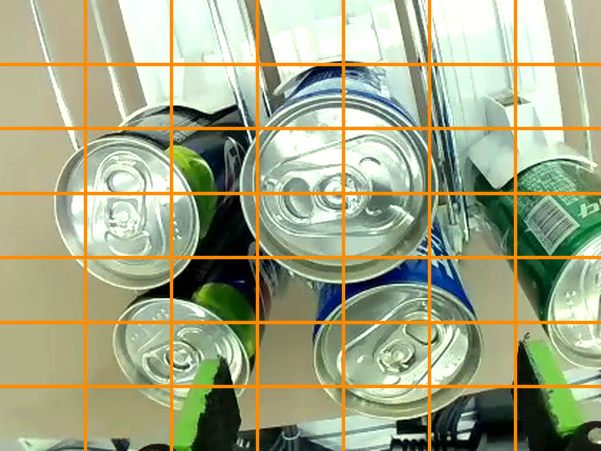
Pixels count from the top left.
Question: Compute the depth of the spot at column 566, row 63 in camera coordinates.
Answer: It's roughly 24 centimetres from the lens.

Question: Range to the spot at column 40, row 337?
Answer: Around 35 centimetres.

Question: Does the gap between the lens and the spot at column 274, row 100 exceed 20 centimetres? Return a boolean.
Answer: true

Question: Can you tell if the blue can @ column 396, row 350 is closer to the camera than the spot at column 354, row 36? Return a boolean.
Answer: true

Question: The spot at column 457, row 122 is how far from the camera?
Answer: 25 centimetres or so.

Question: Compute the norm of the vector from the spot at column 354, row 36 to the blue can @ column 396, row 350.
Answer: 16 centimetres

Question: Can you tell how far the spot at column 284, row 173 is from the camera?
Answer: Somewhere near 13 centimetres.

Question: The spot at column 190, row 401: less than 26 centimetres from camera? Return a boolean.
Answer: true

